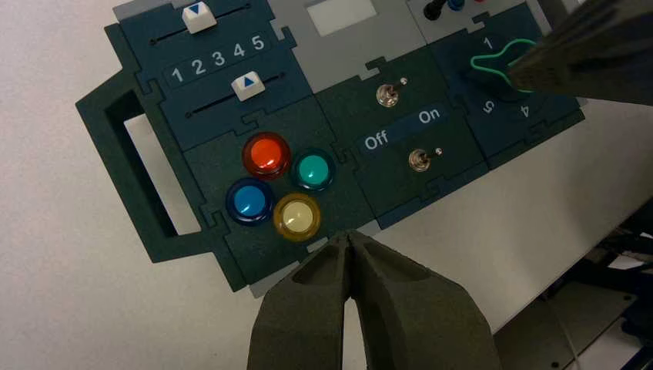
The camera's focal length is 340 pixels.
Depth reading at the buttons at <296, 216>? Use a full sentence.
The z-distance from the camera to the buttons at <296, 216> is 0.223 metres.
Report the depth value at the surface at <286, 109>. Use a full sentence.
The camera is separated from the surface at <286, 109> by 0.236 metres.
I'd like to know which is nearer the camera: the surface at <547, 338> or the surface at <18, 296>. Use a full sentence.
Comparing the surface at <547, 338> with the surface at <18, 296>, the nearer to the camera is the surface at <18, 296>.
